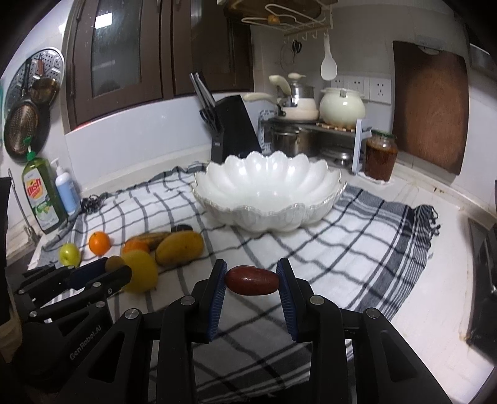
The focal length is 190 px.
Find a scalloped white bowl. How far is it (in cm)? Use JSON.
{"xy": [267, 193], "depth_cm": 42.6}
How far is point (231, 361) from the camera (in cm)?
15.7
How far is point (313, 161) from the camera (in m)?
0.636
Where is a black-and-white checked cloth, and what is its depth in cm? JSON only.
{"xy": [326, 249], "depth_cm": 26.7}
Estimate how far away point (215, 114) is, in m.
0.526
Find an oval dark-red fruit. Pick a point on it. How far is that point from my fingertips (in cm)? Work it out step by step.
Where the fingertips would meet: at (252, 266), depth ~ 12.9 cm
Oval dark-red fruit: at (252, 281), depth ~ 10.7 cm
Ahead = object depth - fingertip depth = 10.7 - 12.9 = -2.2 cm
Right of the fingertips ~ -0.1 cm
Down from the fingertips ~ 0.3 cm
Straight-line distance = sqrt(ahead**2 + right**2 + down**2) = sqrt((-2.2)**2 + (-0.1)**2 + 0.3**2) = 2.2 cm
